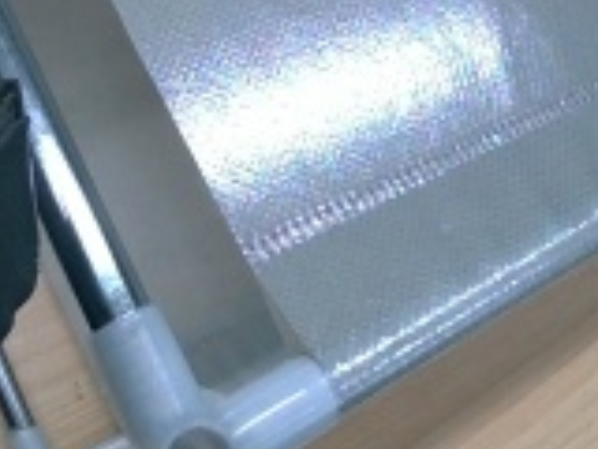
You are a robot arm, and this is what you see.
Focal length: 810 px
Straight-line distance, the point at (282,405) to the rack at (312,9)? Approx. 72 millimeters.
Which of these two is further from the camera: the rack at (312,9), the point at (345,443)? The point at (345,443).
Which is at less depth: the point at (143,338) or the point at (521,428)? The point at (143,338).
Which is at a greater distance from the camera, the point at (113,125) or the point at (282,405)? The point at (113,125).
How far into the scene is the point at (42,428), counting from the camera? Approx. 292 millimeters.
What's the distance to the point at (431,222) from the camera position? Approx. 141 millimeters.
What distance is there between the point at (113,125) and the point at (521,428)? Approx. 216 millimeters.
